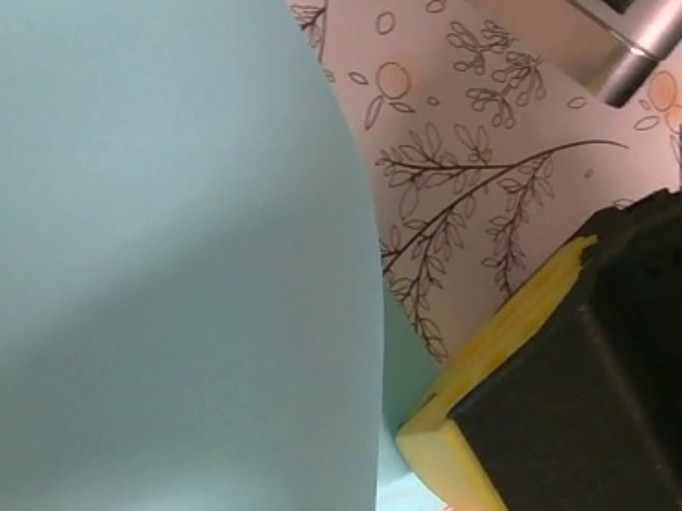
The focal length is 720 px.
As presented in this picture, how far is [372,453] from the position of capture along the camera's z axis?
16.5cm

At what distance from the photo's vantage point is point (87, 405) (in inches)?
5.51

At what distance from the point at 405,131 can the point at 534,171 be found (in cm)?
4.0

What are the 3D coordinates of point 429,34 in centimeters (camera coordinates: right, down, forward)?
(2.2, -5.5, 18.4)

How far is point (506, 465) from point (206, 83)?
3.94 inches

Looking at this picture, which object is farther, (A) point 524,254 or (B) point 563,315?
(A) point 524,254

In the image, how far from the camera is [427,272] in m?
0.18

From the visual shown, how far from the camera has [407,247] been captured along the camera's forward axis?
17.5cm

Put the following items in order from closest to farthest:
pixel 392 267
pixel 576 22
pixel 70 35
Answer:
pixel 576 22 < pixel 70 35 < pixel 392 267

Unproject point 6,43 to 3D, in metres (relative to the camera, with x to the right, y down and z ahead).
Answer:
(-0.064, -0.040, 0.141)

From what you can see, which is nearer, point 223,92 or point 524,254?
point 223,92

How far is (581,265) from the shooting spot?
0.429 ft

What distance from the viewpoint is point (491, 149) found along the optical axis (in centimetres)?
18.9

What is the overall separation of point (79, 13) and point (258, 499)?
0.350ft

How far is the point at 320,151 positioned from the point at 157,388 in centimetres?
6.5

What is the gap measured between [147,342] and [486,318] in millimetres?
85

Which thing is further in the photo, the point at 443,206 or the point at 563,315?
the point at 443,206

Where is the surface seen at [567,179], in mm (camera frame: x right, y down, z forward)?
(63, -21, 199)

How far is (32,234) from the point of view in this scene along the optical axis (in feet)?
0.46

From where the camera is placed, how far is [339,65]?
0.565 feet

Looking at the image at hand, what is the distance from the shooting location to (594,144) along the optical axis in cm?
20.5

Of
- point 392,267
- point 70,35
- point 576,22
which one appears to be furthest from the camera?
point 392,267

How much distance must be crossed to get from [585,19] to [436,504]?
118 mm
